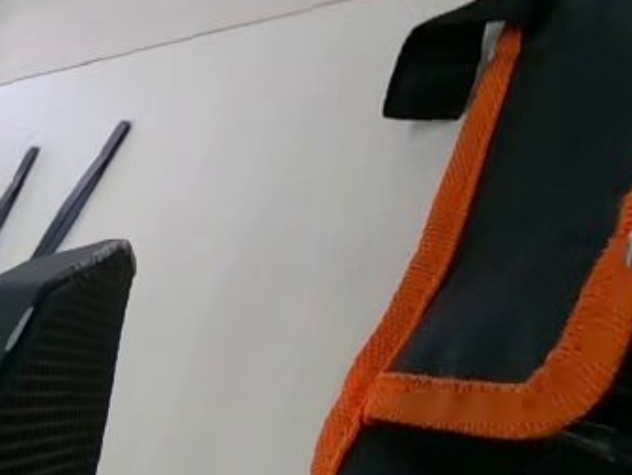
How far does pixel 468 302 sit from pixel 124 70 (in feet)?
0.881

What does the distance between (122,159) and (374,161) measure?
0.473 ft

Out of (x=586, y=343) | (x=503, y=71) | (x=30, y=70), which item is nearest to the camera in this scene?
(x=586, y=343)

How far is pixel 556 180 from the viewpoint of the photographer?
15.8cm

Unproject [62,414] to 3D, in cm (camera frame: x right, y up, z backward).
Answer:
(-2.6, -1.8, -7.6)

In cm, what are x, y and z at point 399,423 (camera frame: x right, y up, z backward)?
(1.7, -3.7, -14.9)

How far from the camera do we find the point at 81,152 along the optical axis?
0.349 meters

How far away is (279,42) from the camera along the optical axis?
29.5 cm

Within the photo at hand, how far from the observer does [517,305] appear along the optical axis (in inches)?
5.65

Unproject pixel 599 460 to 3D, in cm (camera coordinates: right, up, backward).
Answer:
(4.8, -3.8, -12.7)

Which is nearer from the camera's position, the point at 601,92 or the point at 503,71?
the point at 601,92

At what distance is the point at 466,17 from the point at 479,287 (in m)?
0.081

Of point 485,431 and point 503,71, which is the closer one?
point 485,431

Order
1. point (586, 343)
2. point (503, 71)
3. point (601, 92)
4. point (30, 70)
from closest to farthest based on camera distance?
point (586, 343) → point (601, 92) → point (503, 71) → point (30, 70)

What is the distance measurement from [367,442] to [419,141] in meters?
0.093

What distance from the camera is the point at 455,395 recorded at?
0.457 ft

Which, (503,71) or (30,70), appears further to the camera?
(30,70)

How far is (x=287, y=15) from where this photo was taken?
0.302 m

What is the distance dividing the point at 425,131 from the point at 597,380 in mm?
107

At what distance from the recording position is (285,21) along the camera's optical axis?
0.982 feet

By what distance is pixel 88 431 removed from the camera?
0.085 meters

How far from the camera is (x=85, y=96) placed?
38.2 centimetres

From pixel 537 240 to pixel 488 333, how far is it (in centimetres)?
2.3
